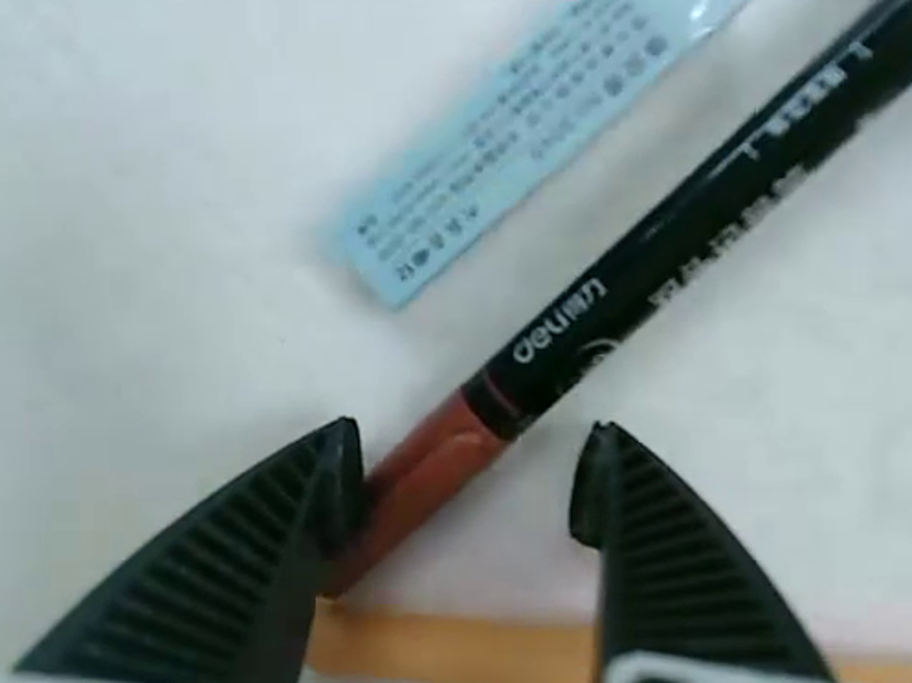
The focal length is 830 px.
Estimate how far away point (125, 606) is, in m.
0.09
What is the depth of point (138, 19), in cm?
14.7
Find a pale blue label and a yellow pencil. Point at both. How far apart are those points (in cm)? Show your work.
Pale blue label: at (544, 105), depth ≈ 12.4 cm
Yellow pencil: at (551, 654), depth ≈ 13.8 cm
Difference across the image ≈ 8.8 cm
Depth difference = 13.8 - 12.4 = 1.4 cm
Distance = √(difference across the image² + depth difference²) = √(8.8² + 1.4²) = 8.9 cm
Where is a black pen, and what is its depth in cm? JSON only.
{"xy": [679, 234], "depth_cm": 10.2}
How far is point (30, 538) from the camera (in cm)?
16.6
